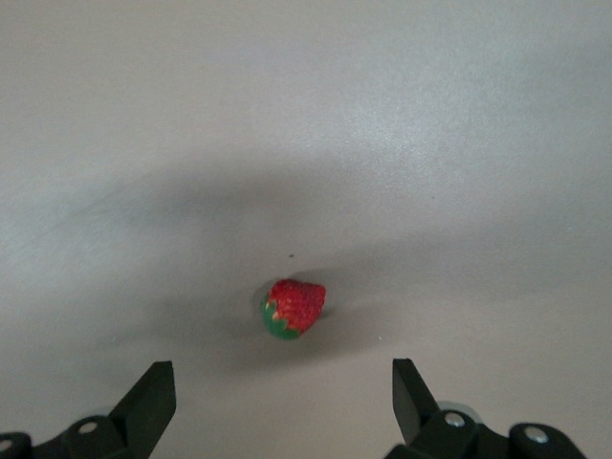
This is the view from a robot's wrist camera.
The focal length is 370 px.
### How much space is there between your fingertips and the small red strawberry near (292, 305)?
0.044 m.

